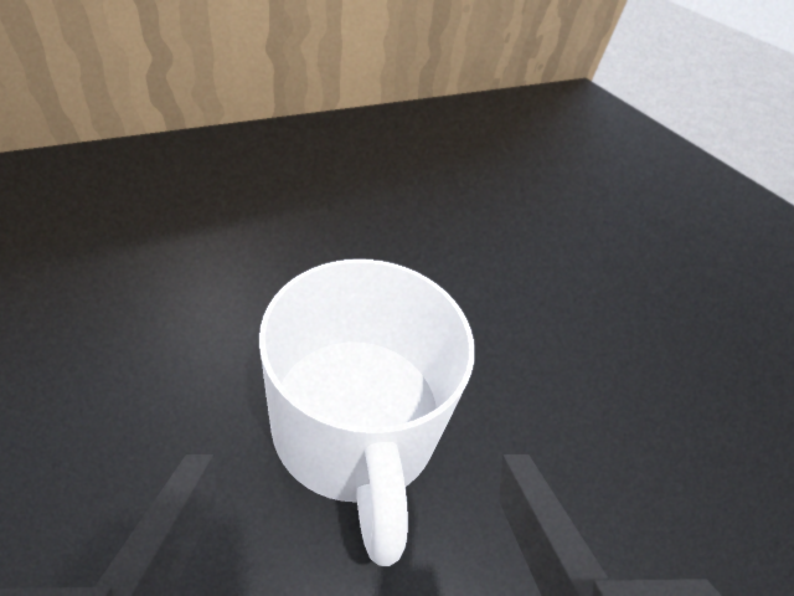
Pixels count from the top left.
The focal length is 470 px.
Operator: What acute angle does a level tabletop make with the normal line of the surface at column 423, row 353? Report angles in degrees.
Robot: 0
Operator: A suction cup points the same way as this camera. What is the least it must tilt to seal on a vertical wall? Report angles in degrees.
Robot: 47
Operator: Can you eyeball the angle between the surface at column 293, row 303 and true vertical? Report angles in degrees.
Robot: 0
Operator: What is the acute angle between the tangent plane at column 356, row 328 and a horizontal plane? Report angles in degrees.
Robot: 89
